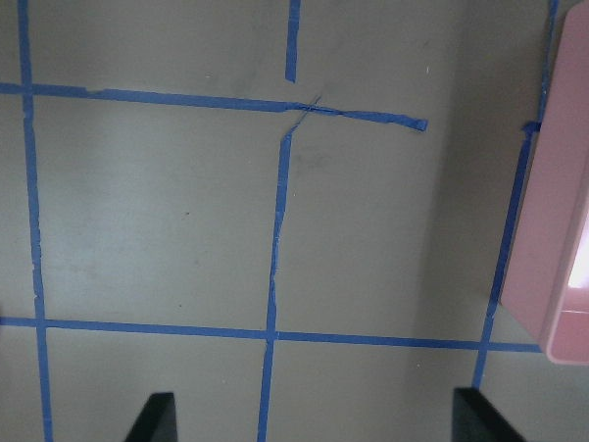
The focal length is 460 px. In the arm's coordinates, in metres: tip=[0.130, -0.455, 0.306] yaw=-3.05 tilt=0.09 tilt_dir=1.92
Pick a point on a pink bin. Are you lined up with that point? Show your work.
Pink bin: pixel (546, 283)
Going straight down, the gripper lands at: (283, 234)
Gap right in the image ≈ 0.233 m
Gap up in the image ≈ -0.037 m
Image right, in the arm's axes = (cos(yaw), sin(yaw)) = (cos(-3.05), sin(-3.05)) = (-0.996, -0.091)
Image up, in the arm's axes = (-sin(yaw), cos(yaw)) = (0.091, -0.996)
Move = gap right * image right + gap up * image up = 0.233 * (-0.996, -0.091) + (-0.037) * (0.091, -0.996) = (-0.235, 0.016) m
Goal = tip + move = (0.130, -0.455) + (-0.235, 0.016) = (-0.105, -0.439) m
Length of the move = sqrt((-0.235)^2 + 0.016^2) = 0.236 m
Lined up (within 0.02 m)? 0.236 >= 0.02, so no
